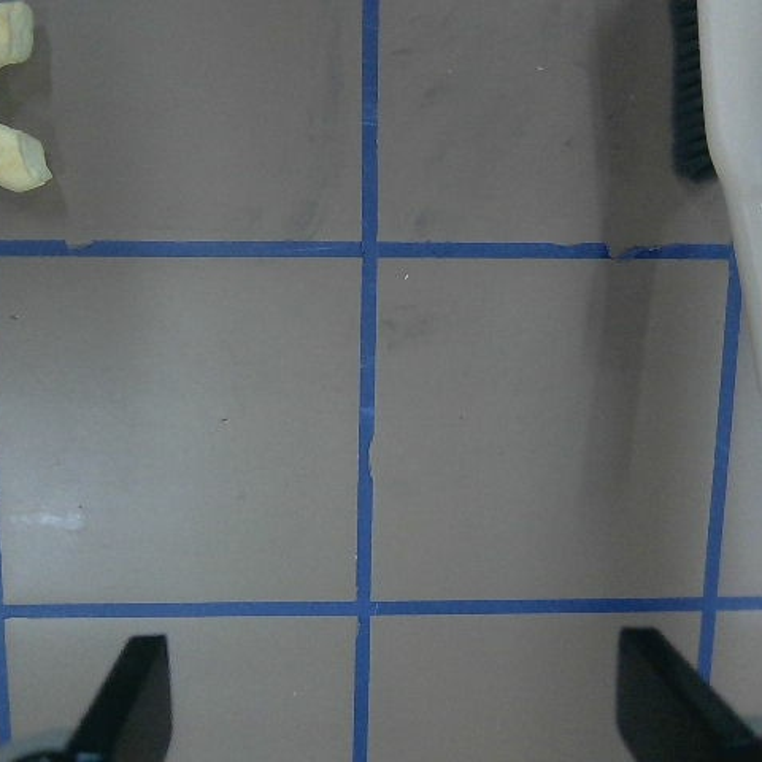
- camera-to-brush handle at x=735, y=32 distance: 407 mm
- the brush handle at x=735, y=32 L/R of the gripper: right
- the brush handle at x=735, y=32 up/down from approach axis (gripper frame): 229 mm up
